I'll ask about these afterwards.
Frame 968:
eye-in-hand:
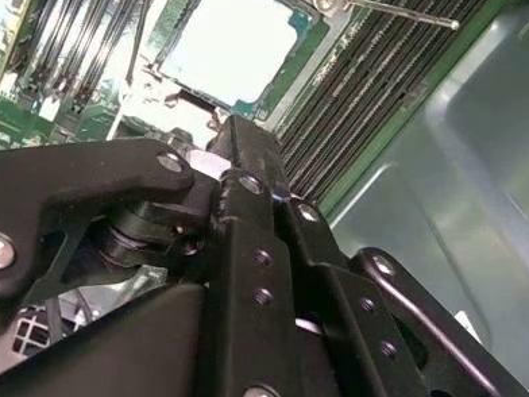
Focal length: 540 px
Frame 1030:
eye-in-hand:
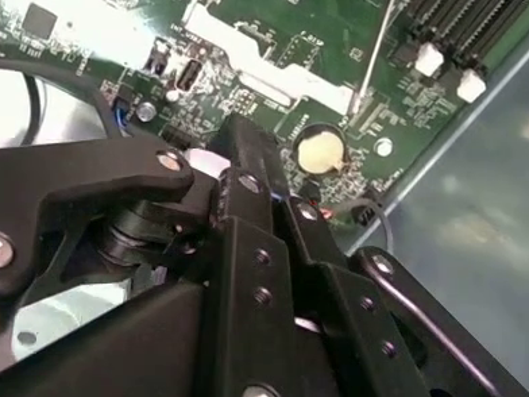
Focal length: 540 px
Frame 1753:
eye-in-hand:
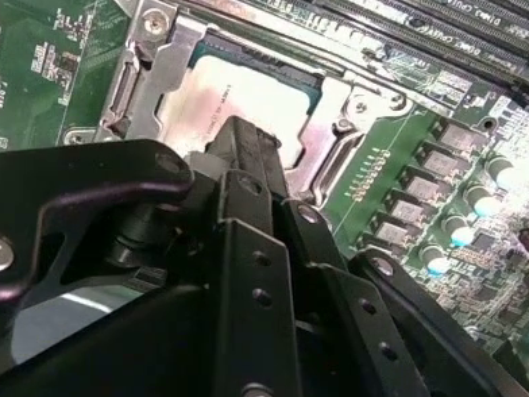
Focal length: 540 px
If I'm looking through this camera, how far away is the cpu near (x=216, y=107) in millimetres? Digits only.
171

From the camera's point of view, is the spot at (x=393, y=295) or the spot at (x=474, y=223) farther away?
spot at (x=474, y=223)

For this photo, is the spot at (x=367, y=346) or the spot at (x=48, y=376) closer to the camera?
spot at (x=48, y=376)

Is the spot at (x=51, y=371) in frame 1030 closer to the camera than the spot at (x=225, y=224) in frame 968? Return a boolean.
true

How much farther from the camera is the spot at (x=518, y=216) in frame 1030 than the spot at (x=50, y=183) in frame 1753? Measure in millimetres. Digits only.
99

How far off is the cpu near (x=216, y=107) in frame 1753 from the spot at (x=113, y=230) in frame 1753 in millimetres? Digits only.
78

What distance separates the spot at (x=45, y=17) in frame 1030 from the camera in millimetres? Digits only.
191

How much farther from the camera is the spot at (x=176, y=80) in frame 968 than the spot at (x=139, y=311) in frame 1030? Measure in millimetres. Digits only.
157

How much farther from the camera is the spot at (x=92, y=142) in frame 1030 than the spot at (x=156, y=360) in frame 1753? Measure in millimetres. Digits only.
30

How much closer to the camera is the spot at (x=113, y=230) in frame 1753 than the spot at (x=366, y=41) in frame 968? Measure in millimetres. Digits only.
131

